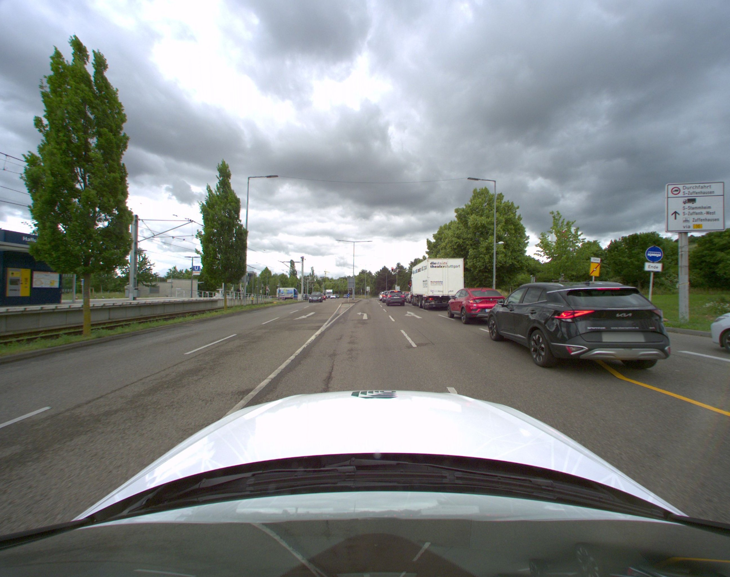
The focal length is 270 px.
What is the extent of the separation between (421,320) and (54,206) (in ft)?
45.4

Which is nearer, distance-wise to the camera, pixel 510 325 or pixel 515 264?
pixel 510 325

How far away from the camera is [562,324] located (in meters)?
4.75

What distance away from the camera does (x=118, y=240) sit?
986 centimetres

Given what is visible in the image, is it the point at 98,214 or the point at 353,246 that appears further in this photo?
the point at 353,246

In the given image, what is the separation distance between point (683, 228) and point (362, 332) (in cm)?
1214

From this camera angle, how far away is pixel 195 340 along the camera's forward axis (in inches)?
338

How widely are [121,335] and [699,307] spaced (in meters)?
39.7

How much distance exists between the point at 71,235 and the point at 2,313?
528cm

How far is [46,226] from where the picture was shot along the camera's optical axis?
27.7 ft

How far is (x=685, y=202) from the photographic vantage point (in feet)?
32.4

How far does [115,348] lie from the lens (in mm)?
7555

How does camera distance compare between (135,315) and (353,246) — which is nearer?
(135,315)

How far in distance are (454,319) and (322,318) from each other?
22.5ft

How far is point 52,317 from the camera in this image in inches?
526

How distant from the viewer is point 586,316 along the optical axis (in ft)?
14.9

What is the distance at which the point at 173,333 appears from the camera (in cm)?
1021

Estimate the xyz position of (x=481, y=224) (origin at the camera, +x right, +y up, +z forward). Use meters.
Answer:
(10.82, 6.00, 26.65)

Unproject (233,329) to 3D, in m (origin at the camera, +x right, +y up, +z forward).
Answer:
(-5.54, -1.69, 11.04)

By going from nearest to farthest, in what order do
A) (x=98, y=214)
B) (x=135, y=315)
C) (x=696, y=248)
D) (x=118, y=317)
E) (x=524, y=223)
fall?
1. (x=98, y=214)
2. (x=118, y=317)
3. (x=135, y=315)
4. (x=524, y=223)
5. (x=696, y=248)

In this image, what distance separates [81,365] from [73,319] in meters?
13.0

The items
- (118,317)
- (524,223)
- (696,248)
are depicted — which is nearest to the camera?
(118,317)

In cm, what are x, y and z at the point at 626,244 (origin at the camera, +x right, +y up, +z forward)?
(3957, 647, 4213)
